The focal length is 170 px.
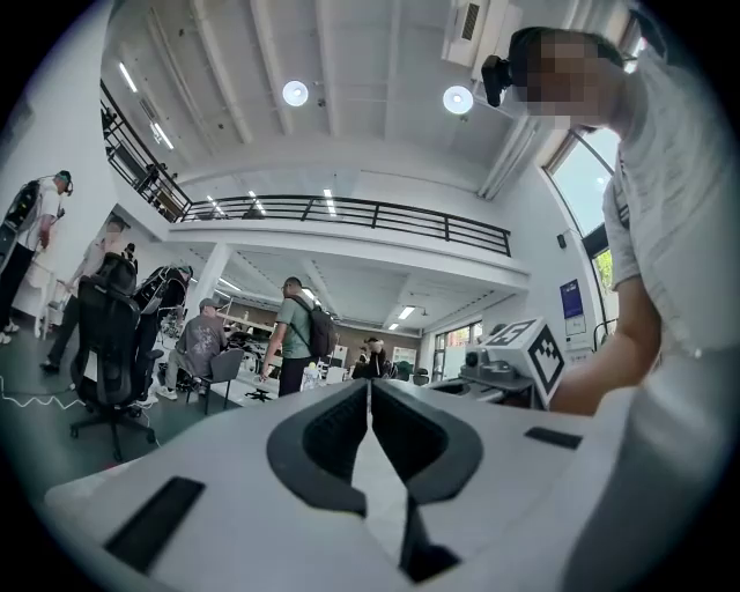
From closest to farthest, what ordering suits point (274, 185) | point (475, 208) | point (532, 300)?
1. point (532, 300)
2. point (475, 208)
3. point (274, 185)

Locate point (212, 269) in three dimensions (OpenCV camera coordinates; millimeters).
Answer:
(-2525, -423, 2228)

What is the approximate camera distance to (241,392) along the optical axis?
94.92 inches

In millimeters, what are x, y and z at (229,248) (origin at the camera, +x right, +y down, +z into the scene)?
(-2439, -842, 2507)

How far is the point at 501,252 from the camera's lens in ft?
8.582

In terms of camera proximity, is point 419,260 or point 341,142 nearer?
point 419,260

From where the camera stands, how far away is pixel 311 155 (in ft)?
10.670

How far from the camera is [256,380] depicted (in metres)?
1.989

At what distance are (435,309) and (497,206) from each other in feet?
9.442

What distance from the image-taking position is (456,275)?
2290 millimetres

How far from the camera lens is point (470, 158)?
10.392ft

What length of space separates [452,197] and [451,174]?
1.923ft

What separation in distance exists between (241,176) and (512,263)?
802.2cm

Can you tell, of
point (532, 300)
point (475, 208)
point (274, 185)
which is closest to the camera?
point (532, 300)

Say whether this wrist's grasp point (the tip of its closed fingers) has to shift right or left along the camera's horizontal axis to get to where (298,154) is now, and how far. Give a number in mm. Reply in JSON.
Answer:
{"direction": "left", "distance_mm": 1672}

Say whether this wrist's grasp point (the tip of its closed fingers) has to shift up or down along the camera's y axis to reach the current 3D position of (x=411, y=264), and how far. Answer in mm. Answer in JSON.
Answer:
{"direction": "up", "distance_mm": 482}

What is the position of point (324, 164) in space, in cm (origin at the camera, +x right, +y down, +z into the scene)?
(-101.6, -294.5, 330.1)

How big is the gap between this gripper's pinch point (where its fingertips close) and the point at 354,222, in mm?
2947

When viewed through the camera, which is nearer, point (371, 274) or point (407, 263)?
point (407, 263)

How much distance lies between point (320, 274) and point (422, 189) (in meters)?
2.781

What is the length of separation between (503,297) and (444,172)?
2.799 m

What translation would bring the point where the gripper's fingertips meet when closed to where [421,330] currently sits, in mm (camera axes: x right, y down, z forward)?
(1897, 1199, 6136)

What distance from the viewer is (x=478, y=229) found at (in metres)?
2.773

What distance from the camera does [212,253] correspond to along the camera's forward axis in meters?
2.307

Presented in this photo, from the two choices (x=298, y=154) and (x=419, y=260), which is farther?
(x=298, y=154)

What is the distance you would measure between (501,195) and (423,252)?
2.660 metres

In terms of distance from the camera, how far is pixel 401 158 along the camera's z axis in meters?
3.177
